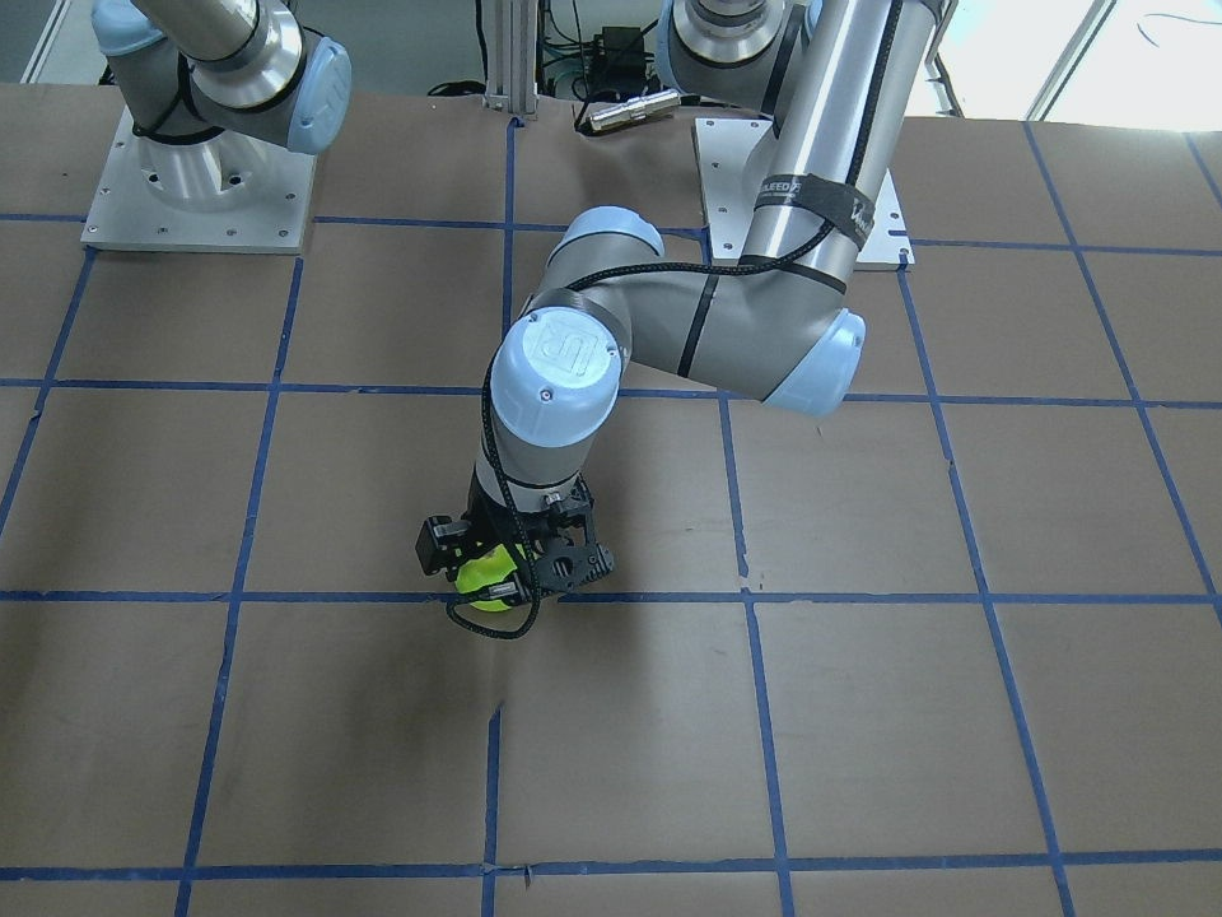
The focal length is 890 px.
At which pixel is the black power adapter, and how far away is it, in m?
(623, 46), 2.249 m
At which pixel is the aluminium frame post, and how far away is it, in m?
(509, 26), 1.092 m
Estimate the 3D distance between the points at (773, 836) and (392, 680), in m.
0.359
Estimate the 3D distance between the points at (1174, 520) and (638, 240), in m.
0.701
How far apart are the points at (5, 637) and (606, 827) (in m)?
0.568
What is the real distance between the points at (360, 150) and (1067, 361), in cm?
90.4
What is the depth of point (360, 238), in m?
1.071
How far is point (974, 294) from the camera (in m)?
1.074
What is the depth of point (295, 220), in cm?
106.9
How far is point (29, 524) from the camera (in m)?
0.866
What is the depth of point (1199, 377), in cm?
102.1
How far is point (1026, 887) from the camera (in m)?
0.744
